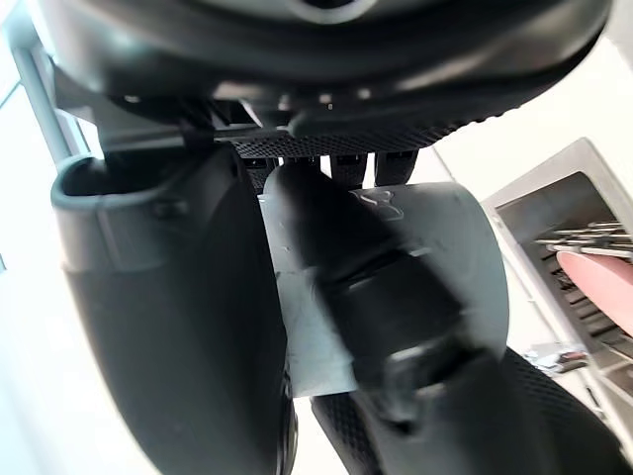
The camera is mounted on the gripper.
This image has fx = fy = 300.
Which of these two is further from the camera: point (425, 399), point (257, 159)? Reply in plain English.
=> In this photo, of point (425, 399) and point (257, 159), the more distant one is point (257, 159).
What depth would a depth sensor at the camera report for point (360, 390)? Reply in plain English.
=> The camera is separated from point (360, 390) by 8.1 cm.
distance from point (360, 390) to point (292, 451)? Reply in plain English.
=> The distance separating point (360, 390) and point (292, 451) is roughly 2.2 cm.
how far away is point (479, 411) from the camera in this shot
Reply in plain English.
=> In camera coordinates, point (479, 411) has a depth of 7.0 cm.
